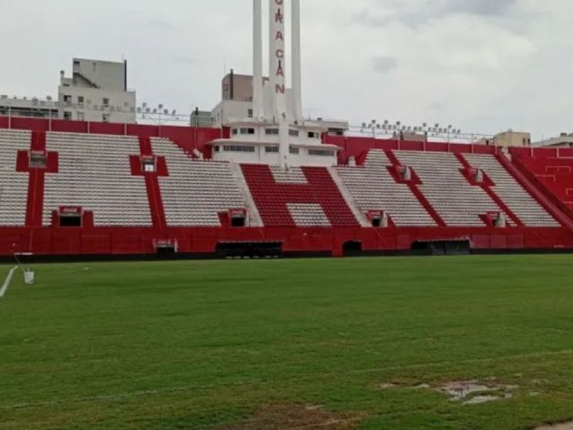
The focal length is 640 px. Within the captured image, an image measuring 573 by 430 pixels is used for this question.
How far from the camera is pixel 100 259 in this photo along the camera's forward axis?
145 ft

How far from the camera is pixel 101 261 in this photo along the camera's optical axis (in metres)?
43.6

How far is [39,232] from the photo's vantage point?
44895 millimetres

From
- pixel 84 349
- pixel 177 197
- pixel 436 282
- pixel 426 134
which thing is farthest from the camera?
pixel 426 134

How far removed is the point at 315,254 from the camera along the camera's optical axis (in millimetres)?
49060

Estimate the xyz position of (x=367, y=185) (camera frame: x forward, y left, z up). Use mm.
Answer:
(61710, -7872, 2876)

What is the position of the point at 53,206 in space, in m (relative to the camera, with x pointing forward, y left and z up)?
(49.49, 18.06, 0.63)

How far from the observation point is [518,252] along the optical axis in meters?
53.7

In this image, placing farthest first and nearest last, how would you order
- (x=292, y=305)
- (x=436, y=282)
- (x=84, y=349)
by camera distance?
(x=436, y=282)
(x=292, y=305)
(x=84, y=349)

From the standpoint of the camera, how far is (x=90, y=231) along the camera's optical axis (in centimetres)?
4561

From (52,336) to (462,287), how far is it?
42.5ft

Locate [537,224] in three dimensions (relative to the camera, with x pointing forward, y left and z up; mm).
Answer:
(60097, -23636, -910)

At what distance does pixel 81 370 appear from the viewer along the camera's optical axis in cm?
843

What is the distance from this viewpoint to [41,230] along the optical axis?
147 feet

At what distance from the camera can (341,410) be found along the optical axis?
6351 mm

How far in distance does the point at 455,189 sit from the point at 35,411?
60.7 meters

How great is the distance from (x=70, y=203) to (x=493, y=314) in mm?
42804

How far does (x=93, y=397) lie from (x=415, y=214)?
174 ft

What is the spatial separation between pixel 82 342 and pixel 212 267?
22387mm

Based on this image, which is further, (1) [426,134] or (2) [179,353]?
(1) [426,134]

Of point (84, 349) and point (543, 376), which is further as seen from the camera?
point (84, 349)

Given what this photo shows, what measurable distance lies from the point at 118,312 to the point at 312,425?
967 cm

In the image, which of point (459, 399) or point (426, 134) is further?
point (426, 134)
